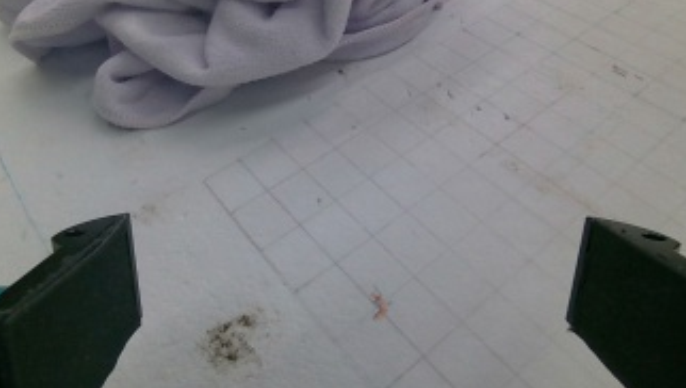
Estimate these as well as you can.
The range from the camera to the towel near <218, 26> is 209mm.
The z-distance from the camera to the faint reddish fleck near <380, 303> is 173mm.
The 3D distance between the faint reddish fleck near <380, 303> and the towel near <218, 26> comes to 142mm.
In the comparison between the spot at <358, 359> and the spot at <510, 139>, the closer to the camera is the spot at <358, 359>.
Measured in 3D, the distance from the spot at <335, 386> to the spot at <39, 301> is 112mm.
Between the spot at <39, 301> and the spot at <435, 308>, the one that comes first in depth is the spot at <39, 301>.
The spot at <586, 212> sits deeper in the scene than the spot at <335, 386>, by 47mm.
